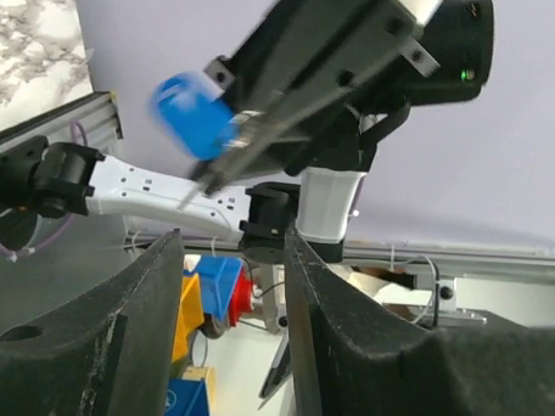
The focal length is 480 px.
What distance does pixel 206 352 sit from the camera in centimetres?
307.0

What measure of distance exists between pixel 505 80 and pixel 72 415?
782 millimetres

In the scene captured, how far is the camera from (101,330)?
74 mm

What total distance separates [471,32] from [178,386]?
250.1cm

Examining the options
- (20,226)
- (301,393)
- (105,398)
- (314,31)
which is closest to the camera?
(105,398)

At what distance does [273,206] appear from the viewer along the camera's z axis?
57.7 cm

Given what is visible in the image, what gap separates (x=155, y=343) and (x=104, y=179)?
0.50 metres

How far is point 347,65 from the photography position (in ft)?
0.70

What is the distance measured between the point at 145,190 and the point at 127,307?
0.50 metres

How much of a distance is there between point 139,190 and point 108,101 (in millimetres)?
364

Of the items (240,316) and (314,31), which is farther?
(240,316)

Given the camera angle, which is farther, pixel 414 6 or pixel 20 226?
pixel 20 226

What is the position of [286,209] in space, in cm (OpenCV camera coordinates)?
(1.0, 0.2, 57.4)

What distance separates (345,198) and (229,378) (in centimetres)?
265.2

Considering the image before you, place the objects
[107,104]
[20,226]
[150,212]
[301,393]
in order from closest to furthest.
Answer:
[301,393], [150,212], [20,226], [107,104]

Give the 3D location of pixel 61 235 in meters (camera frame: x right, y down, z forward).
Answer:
(-0.347, 0.044, 0.748)

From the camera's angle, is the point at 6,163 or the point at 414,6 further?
the point at 6,163

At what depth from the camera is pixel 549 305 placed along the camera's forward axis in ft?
8.93

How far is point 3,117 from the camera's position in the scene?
61.0cm

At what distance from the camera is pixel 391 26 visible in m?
0.22

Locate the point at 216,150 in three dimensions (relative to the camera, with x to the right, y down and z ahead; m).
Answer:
(-0.023, -0.022, 0.179)

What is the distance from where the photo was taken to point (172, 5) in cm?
76.5

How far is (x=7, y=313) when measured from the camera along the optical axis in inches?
25.32
